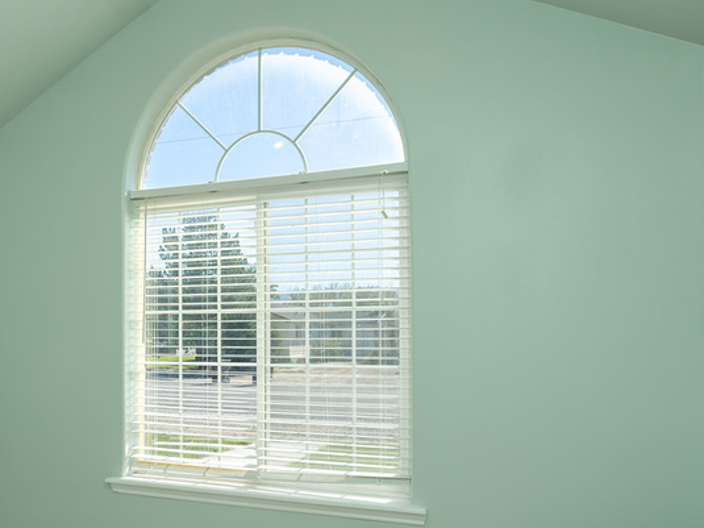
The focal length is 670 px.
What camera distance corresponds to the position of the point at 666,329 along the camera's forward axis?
8.61 ft

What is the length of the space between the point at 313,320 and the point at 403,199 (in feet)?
2.12

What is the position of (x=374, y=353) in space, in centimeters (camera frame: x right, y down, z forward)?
(8, 38, 292)

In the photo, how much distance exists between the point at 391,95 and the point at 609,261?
3.50ft

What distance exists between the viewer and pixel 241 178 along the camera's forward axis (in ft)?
10.3

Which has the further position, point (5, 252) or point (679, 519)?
point (5, 252)

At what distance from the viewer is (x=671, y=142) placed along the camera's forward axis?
8.76 ft

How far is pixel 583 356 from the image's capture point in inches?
105

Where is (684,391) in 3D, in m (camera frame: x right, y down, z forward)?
(1.15, 0.46, 2.60)

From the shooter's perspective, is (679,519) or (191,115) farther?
(191,115)

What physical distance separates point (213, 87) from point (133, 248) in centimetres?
88

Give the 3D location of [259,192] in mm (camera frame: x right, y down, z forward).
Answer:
(-439, -328, 3113)

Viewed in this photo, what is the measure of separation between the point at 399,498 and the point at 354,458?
0.79 feet

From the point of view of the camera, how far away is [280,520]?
287 centimetres

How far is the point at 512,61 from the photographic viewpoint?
2814mm

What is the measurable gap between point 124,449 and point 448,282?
5.57 feet

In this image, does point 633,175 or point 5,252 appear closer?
point 633,175

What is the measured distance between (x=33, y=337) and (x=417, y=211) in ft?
6.63

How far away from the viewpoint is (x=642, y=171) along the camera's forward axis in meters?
2.68

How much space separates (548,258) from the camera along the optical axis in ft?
8.93

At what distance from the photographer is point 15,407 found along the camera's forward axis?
324cm
